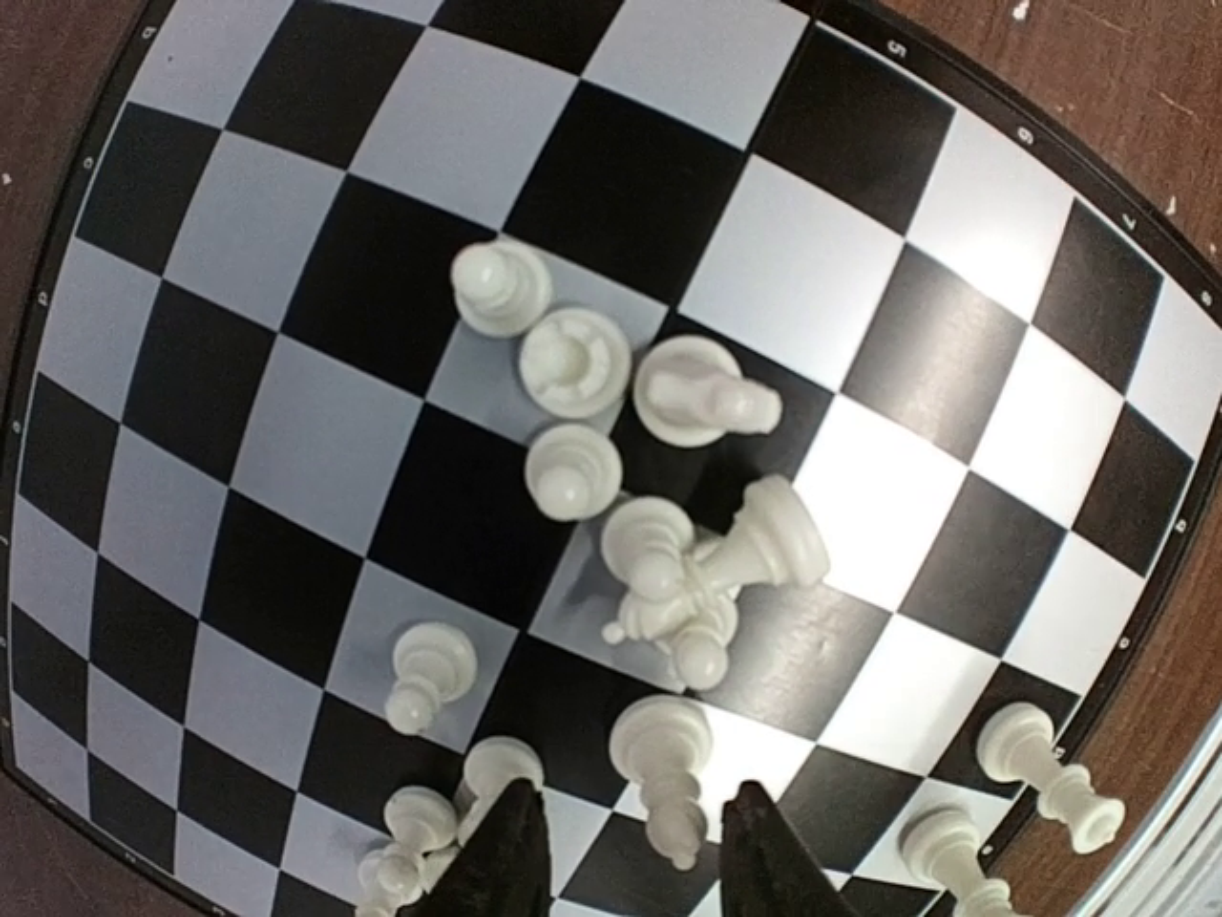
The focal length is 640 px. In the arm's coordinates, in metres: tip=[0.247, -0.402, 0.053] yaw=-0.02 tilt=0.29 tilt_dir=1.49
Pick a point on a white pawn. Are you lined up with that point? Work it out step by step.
White pawn: at (1016, 740)
Spot straight below the gripper: (633, 759)
Offset right in the image ≈ 0.082 m
Offset up in the image ≈ -0.006 m, ignoring height (the point only appears above the landing spot because of the viewpoint)
Image right, in the arm's axes = (cos(yaw), sin(yaw)) = (cos(-0.02), sin(-0.02)) = (1.000, -0.020)
Image up, in the arm's axes = (-sin(yaw), cos(yaw)) = (0.020, 1.000)
Move = offset right × image right + offset up × image up = 0.082 × (1.000, -0.020) + (-0.006) × (0.020, 1.000) = (0.082, -0.008) m
Target = tip + move = (0.247, -0.402) + (0.082, -0.008) = (0.329, -0.410) m
Distance to move = √(0.082² + (-0.008)²) = 0.082 m
Lined up (within 0.02 m)? 0.082 ≥ 0.02, so no
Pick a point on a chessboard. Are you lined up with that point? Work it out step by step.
Chessboard: at (264, 447)
Spot straight below the gripper: (633, 759)
Offset right in the image ≈ -0.069 m
Offset up in the image ≈ 0.056 m
Image right, in the arm's axes = (cos(yaw), sin(yaw)) = (cos(-0.02), sin(-0.02)) = (1.000, -0.020)
Image up, in the arm's axes = (-sin(yaw), cos(yaw)) = (0.020, 1.000)
Move = offset right × image right + offset up × image up = -0.069 × (1.000, -0.020) + 0.056 × (0.020, 1.000) = (-0.068, 0.057) m
Target = tip + move = (0.247, -0.402) + (-0.068, 0.057) = (0.179, -0.345) m
Distance to move = √((-0.068)² + 0.057²) = 0.089 m
Lined up (within 0.02 m)? 0.089 ≥ 0.02, so no
